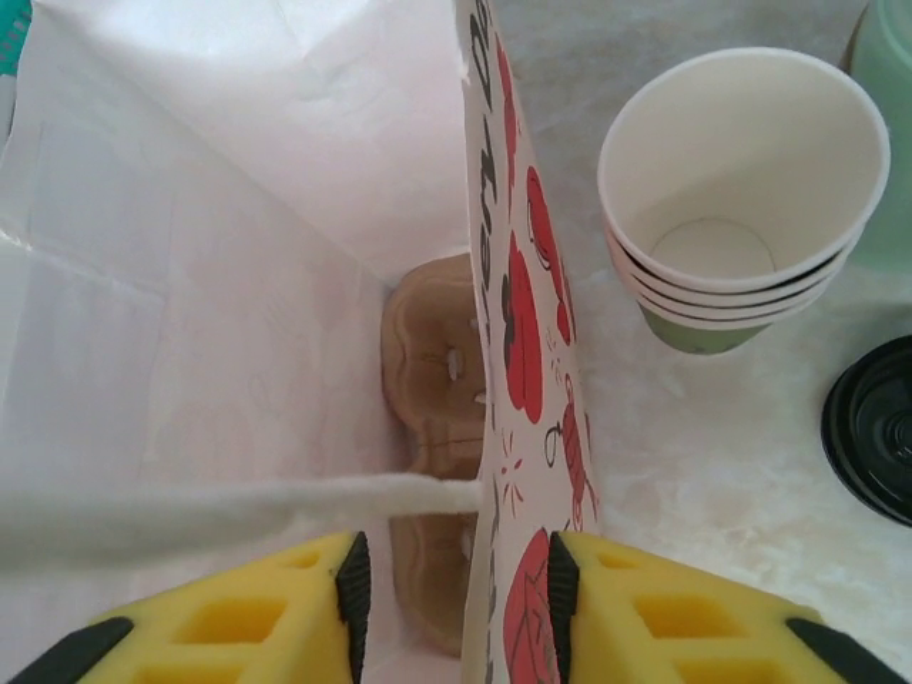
<question>From the wrist camera's view, which side of the black lid at x=872, y=428 faces away from the gripper: right or left?</question>
<answer>right</answer>
<question>Would lifting the black lid at x=872, y=428 straight up in the picture leave it on the right side of the image?</question>
<answer>yes</answer>
